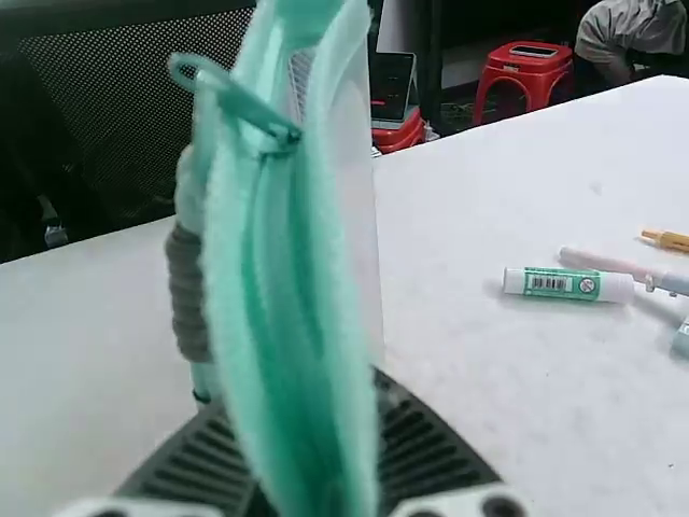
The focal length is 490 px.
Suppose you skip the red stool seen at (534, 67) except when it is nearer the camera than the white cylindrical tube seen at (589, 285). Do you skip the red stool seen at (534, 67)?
yes
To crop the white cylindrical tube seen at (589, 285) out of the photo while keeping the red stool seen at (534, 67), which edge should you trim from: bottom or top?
bottom
